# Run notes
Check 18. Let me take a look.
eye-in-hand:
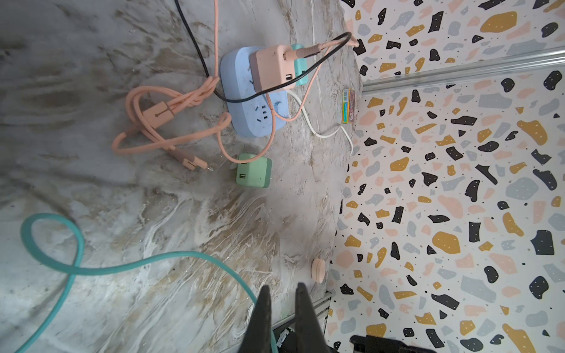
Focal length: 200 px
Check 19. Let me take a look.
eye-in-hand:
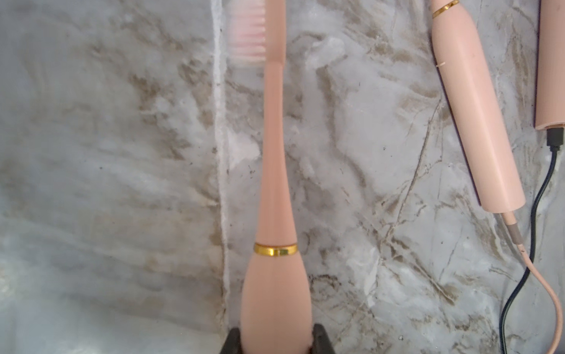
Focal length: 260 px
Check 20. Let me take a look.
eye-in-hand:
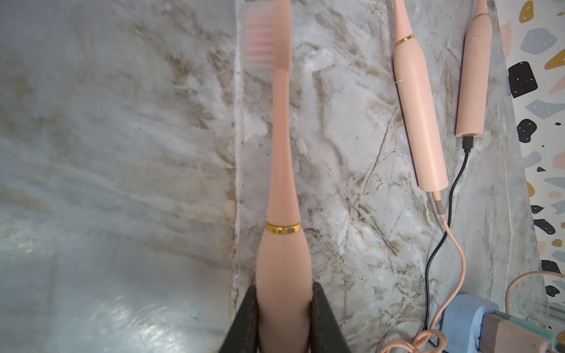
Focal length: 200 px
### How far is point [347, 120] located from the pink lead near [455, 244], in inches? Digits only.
7.7

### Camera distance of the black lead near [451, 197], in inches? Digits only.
9.7

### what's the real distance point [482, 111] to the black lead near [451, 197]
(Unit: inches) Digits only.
3.9

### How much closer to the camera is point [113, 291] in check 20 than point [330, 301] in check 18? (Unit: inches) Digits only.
23.2

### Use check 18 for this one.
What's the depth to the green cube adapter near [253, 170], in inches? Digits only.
10.4

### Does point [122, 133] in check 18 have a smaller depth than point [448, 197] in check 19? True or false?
true

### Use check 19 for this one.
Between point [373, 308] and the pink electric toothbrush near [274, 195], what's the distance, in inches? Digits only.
4.7

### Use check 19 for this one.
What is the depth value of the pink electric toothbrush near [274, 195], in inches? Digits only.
3.2

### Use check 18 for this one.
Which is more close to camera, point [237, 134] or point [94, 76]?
point [94, 76]

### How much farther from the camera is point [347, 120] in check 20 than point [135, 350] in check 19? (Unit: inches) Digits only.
2.3

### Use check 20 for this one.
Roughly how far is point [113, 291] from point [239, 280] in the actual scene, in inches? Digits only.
2.5

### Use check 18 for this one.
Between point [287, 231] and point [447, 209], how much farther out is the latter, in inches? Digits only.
7.4

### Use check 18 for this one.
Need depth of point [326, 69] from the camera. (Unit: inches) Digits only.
18.3

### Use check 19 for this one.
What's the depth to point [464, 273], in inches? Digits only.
7.7

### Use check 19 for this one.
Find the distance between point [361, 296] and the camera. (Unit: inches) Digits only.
6.0

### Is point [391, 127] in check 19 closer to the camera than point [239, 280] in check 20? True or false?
false

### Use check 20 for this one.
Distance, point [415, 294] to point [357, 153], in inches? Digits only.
6.8

